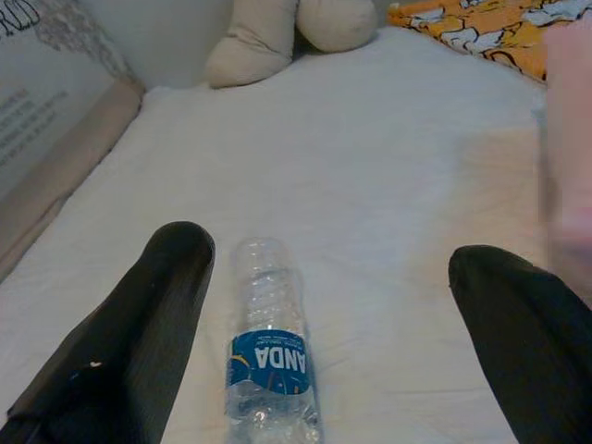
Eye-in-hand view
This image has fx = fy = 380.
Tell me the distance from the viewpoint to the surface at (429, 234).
roughly 38.2 cm
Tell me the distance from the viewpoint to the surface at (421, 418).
roughly 25.1 cm
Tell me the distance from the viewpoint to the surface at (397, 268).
roughly 35.7 cm
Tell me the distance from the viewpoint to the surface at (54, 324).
roughly 41.7 cm
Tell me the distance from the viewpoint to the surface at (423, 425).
roughly 24.7 cm
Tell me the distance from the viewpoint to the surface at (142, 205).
roughly 59.2 cm
